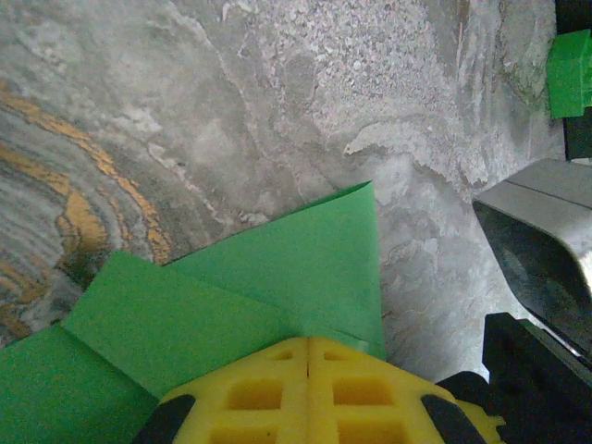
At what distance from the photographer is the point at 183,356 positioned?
0.071 metres

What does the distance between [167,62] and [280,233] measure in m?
0.042

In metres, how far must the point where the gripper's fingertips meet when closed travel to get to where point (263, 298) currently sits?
0.021

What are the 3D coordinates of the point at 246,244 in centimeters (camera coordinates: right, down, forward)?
(-1.2, 0.5, 8.0)

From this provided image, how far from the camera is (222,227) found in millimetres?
76

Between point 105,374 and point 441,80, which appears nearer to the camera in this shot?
point 105,374

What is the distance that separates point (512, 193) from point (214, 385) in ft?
0.276

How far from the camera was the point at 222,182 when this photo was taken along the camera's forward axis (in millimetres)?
74

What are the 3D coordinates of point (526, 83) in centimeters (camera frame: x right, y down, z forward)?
(13.7, -8.4, 21.7)

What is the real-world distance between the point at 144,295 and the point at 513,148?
0.223 m

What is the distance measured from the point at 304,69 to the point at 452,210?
10.3cm

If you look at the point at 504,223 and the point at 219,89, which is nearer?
the point at 219,89

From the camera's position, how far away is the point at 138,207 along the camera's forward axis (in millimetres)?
63

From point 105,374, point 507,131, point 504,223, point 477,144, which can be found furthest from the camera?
point 507,131

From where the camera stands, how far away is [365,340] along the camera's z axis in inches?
4.66

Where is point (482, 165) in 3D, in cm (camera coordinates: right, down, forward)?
(9.0, -2.9, 18.0)

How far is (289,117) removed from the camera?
0.085m

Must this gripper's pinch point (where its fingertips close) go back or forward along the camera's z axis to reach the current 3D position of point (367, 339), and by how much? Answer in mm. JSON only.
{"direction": "forward", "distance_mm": 26}

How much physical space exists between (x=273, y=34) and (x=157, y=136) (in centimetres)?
3.6

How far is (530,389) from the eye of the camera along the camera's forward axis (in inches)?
4.33

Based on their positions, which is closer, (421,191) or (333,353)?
(333,353)

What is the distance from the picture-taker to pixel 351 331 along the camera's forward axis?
4.43 inches

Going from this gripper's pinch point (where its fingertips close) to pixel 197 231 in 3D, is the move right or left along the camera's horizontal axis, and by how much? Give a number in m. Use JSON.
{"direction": "left", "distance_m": 0.022}

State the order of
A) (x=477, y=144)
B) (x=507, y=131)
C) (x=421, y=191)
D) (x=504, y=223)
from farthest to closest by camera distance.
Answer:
(x=507, y=131) > (x=477, y=144) > (x=421, y=191) > (x=504, y=223)

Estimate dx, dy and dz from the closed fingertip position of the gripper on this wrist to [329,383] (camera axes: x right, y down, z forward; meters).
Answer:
(0.004, -0.005, -0.025)

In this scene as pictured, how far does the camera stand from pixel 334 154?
9.8cm

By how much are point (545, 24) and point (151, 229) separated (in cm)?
28.1
